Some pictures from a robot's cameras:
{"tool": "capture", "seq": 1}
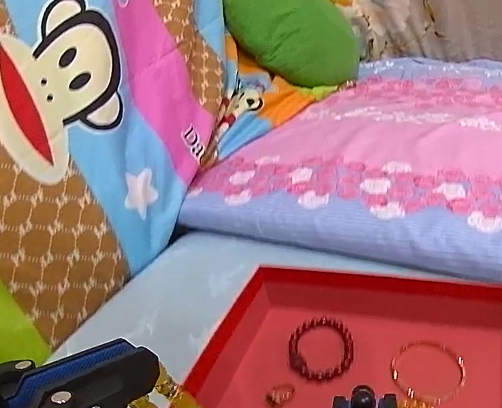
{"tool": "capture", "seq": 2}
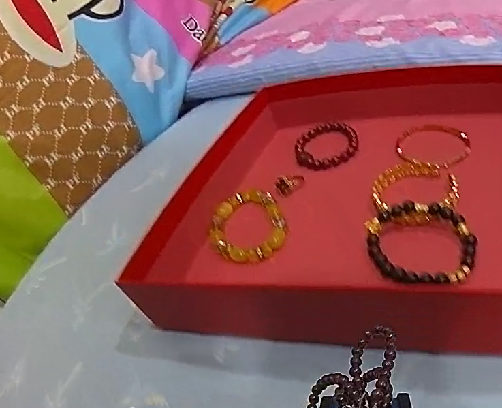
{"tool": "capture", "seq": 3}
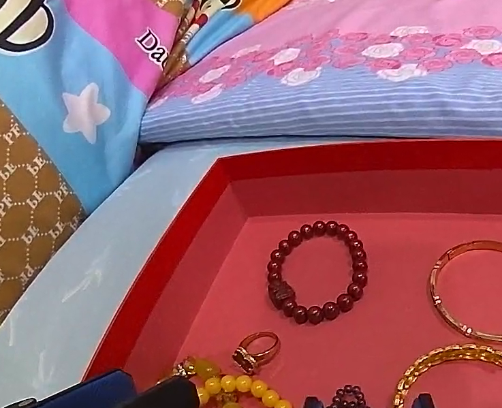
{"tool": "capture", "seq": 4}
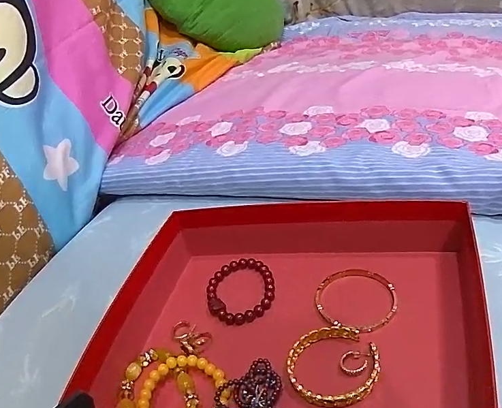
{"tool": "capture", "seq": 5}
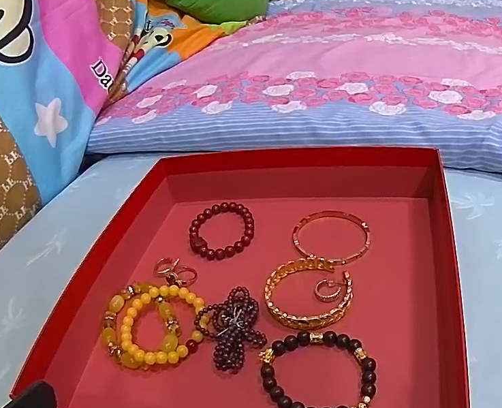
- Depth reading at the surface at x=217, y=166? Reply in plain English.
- Approximately 37 cm.
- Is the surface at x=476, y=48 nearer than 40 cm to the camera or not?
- nope
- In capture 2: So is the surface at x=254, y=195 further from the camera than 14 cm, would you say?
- yep
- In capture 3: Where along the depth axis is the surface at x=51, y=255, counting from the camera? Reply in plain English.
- 37 cm, roughly.
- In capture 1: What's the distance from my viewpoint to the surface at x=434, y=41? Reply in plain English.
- Around 99 cm.
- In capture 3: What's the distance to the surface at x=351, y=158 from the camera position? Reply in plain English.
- Estimated at 22 cm.
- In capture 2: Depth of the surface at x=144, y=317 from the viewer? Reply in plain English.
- The camera is 29 cm from the surface at x=144, y=317.
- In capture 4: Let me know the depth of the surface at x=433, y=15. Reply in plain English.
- Its depth is about 93 cm.
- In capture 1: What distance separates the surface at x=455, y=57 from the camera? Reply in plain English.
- It's roughly 99 cm from the lens.
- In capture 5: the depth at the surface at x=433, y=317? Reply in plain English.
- Its depth is about 23 cm.
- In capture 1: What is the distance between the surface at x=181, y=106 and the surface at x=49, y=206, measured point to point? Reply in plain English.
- Best guess: 26 cm.
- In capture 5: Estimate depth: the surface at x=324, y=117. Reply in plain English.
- About 42 cm.
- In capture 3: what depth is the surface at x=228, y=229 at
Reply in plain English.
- The depth is 26 cm.
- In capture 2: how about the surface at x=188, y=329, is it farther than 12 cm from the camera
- yep
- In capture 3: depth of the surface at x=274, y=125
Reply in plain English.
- The surface at x=274, y=125 sits about 35 cm away.
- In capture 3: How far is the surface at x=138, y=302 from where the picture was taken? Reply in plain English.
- The surface at x=138, y=302 sits about 20 cm away.
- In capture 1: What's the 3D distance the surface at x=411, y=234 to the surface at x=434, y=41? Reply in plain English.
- It comes to 83 cm.
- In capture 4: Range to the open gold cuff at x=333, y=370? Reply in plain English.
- Depth: 24 cm.
